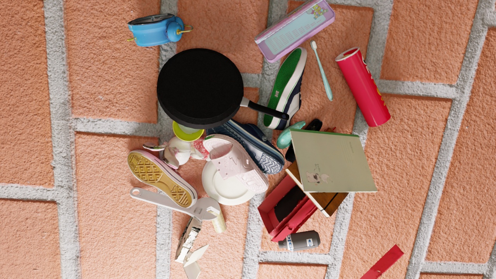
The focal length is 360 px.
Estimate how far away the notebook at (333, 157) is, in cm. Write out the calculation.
Opposite edges: (290, 130), (377, 190)
True size across the line of sight ≈ 28.8 cm
Size in pixels = √((377 − 290)² + (190 − 130)²) = 106 px
Depth = focal length × true size ÷ size in pixels = 360 × 28.8 ÷ 106 = 97.8 cm
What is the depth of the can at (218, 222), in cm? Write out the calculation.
Opposite edges: (219, 211), (226, 229)
True size across the line of sight ≈ 5.8 cm
Size in pixels = √((226 − 219)² + (229 − 211)²) = 19 px
Depth = focal length × true size ÷ size in pixels = 360 × 5.8 ÷ 19 = 109.9 cm
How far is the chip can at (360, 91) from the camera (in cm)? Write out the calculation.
Opposite edges: (345, 50), (381, 125)
True size across the line of sight ≈ 23.0 cm
Size in pixels = √((381 − 345)² + (125 − 50)²) = 83 px
Depth = focal length × true size ÷ size in pixels = 360 × 23.0 ÷ 83 = 99.8 cm
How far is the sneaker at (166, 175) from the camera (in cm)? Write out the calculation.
Opposite edges: (127, 155), (196, 200)
True size across the line of sight ≈ 23.7 cm
Size in pixels = √((196 − 127)² + (200 − 155)²) = 82 px
Depth = focal length × true size ÷ size in pixels = 360 × 23.7 ÷ 82 = 104.0 cm
